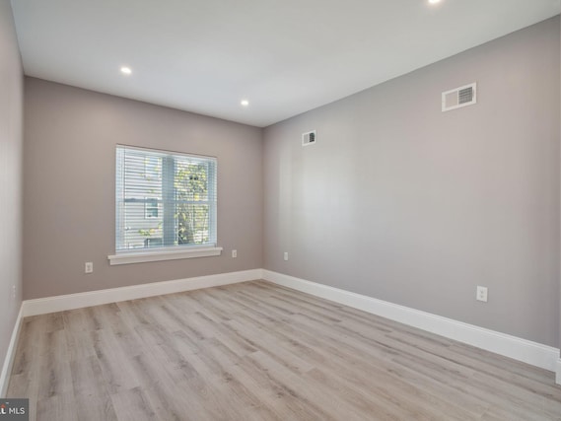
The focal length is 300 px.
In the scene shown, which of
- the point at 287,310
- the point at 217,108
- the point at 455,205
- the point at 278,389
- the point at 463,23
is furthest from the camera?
the point at 217,108

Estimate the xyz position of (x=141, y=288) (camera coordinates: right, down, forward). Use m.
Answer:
(-1.89, 1.05, 3.98)

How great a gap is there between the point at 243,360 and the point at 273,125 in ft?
12.4

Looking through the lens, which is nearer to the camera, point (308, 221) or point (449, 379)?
point (449, 379)

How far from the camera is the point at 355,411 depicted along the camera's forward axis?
175 cm

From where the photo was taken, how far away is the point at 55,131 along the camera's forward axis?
342cm

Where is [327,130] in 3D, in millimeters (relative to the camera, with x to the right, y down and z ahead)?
(649, -1101, 4088)

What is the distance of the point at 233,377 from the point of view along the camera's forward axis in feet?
6.92

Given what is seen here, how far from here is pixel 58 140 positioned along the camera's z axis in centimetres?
344

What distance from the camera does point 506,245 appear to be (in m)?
2.50

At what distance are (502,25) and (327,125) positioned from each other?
81.3 inches

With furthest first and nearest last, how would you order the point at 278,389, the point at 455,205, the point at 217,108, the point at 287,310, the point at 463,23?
the point at 217,108
the point at 287,310
the point at 455,205
the point at 463,23
the point at 278,389

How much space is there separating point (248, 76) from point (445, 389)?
130 inches

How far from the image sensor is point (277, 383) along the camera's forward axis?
204cm

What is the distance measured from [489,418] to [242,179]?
4.18m

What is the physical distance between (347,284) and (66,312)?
3.36 meters

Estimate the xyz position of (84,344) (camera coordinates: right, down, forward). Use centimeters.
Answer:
(-173, 118, 258)

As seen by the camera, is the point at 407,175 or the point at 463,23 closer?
the point at 463,23

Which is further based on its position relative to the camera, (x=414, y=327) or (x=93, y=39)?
(x=414, y=327)

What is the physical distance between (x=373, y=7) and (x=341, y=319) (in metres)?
2.89

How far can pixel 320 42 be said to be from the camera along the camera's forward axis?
103 inches

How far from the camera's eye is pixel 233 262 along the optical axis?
4918 mm

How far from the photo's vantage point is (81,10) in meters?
2.20
